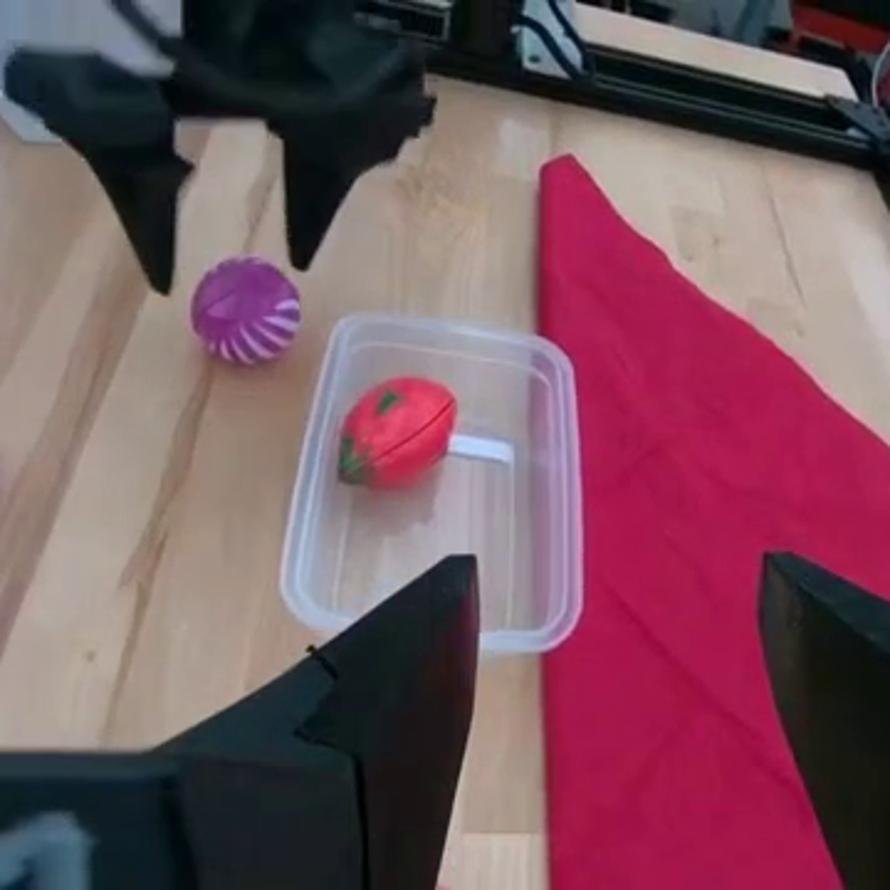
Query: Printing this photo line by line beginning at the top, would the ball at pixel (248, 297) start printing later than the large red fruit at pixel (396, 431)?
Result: No
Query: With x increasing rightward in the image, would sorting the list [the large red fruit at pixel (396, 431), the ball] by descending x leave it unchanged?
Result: Yes
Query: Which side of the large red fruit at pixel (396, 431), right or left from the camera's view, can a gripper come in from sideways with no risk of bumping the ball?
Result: Right
